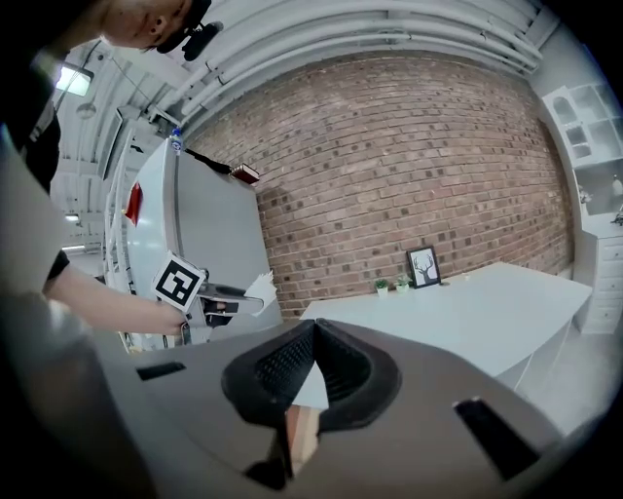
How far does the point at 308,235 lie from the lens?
829 millimetres

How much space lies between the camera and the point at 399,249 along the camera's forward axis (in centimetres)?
71.9

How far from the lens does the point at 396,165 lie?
2.225ft

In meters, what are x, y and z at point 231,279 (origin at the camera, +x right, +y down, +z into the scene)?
(-0.334, 0.118, 0.534)

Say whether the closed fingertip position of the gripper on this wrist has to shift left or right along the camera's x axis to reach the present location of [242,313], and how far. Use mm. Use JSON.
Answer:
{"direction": "left", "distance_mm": 124}

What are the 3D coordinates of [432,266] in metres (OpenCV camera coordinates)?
(0.603, 0.090, 0.652)

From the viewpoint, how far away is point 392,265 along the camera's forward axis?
73.5 centimetres

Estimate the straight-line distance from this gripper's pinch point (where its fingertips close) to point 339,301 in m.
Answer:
0.717

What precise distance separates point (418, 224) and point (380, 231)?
20.9 cm

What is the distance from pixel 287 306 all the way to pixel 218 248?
0.578 metres

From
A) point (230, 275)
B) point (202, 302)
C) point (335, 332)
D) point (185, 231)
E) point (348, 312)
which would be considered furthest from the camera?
point (348, 312)

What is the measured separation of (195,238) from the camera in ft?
1.338

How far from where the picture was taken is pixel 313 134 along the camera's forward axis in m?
0.764

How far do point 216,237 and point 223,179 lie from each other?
27.6 centimetres

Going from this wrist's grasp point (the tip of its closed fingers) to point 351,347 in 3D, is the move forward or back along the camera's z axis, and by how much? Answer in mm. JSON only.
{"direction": "back", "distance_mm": 38}

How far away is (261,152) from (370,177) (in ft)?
2.354

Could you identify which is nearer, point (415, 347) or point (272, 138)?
point (415, 347)

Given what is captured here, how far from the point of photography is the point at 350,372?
6.6 cm

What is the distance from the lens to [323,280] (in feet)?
2.731

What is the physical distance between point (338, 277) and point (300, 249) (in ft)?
0.877

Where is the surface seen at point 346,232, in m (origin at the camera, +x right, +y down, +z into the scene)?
(0.160, -0.089, 0.778)

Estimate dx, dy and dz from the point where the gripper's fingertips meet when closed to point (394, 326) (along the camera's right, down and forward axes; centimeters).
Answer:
(28.0, 21.4, 34.2)

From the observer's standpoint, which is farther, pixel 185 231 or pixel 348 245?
pixel 348 245

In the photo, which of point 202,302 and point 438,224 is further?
point 438,224

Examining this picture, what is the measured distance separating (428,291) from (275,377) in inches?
30.54

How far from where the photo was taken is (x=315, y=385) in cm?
28.9

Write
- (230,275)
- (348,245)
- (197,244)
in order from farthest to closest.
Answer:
(348,245)
(230,275)
(197,244)
